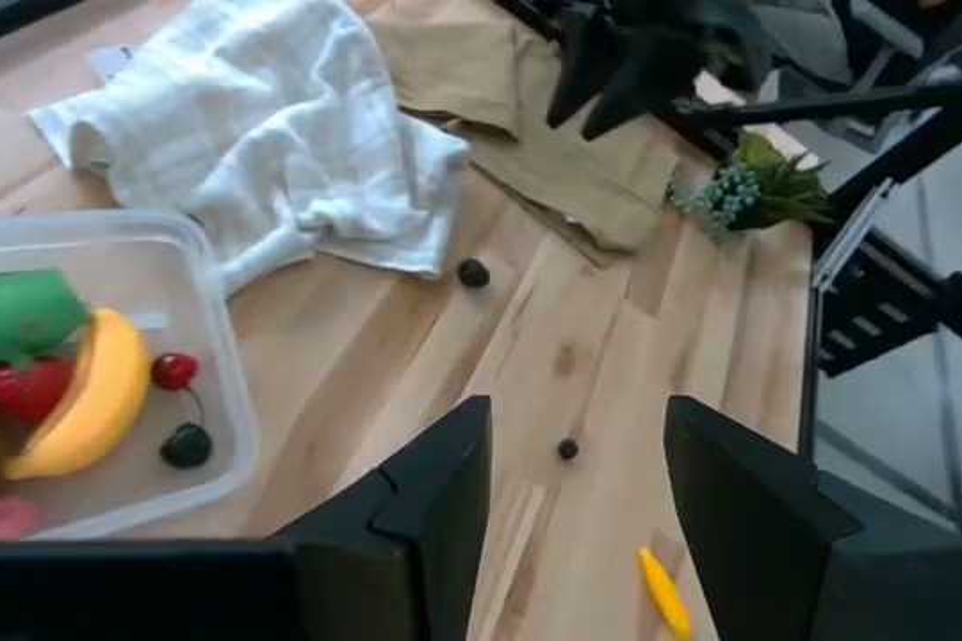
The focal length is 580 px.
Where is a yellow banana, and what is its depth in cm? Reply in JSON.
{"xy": [79, 435], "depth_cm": 29.3}
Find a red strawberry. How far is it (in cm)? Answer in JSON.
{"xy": [24, 390], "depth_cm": 28.6}
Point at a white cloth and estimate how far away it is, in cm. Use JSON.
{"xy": [244, 132], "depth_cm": 41.0}
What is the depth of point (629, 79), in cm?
41.0
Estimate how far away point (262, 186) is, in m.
0.402
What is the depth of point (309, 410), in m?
0.383
